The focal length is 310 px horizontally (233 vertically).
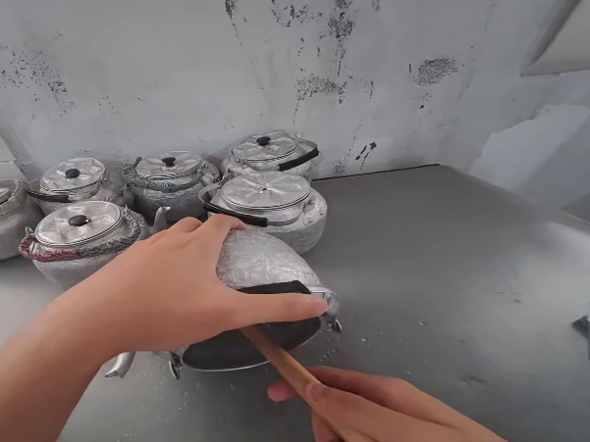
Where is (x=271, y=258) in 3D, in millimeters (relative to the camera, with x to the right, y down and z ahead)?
(-17, 35, 220)

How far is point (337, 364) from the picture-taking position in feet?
0.96

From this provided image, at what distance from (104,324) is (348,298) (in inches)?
10.87

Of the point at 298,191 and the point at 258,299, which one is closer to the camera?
the point at 258,299

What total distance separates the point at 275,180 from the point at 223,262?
0.21 metres

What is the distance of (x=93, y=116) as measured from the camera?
417 millimetres

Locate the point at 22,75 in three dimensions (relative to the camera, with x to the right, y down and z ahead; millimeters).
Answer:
(-366, -273, 341)

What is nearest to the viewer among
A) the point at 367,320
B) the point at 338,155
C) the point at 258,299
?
the point at 258,299

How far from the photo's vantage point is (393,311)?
0.35m

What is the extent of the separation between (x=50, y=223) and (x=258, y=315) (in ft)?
0.97

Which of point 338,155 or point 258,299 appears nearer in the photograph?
point 258,299

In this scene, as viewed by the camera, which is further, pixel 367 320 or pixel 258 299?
pixel 367 320

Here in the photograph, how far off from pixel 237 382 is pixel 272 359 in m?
0.06

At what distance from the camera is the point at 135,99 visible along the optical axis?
0.42 m

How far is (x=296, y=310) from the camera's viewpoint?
0.18 m

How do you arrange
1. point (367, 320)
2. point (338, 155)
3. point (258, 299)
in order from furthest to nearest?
point (338, 155), point (367, 320), point (258, 299)

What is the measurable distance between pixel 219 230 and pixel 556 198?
852 mm

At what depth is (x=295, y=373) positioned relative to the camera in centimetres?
22.2

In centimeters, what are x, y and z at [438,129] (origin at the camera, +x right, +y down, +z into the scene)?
(23.7, -21.6, 66.2)

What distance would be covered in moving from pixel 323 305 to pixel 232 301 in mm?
62

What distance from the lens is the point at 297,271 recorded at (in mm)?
225

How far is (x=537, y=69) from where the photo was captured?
0.62 metres

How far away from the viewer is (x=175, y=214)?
0.42 meters
